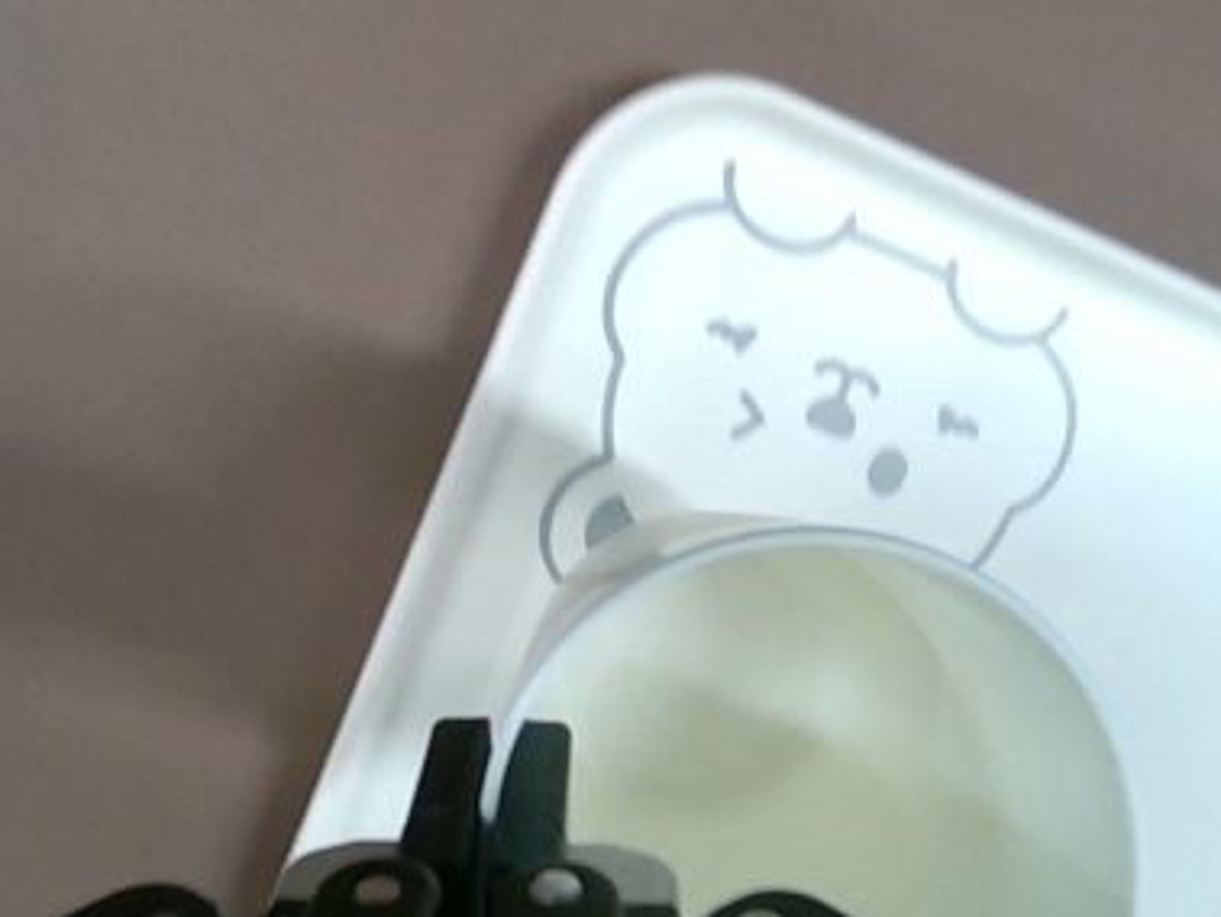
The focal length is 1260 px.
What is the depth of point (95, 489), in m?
0.227
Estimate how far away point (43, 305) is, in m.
0.222
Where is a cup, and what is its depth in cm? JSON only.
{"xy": [828, 715], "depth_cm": 20.7}
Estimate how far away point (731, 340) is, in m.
0.240
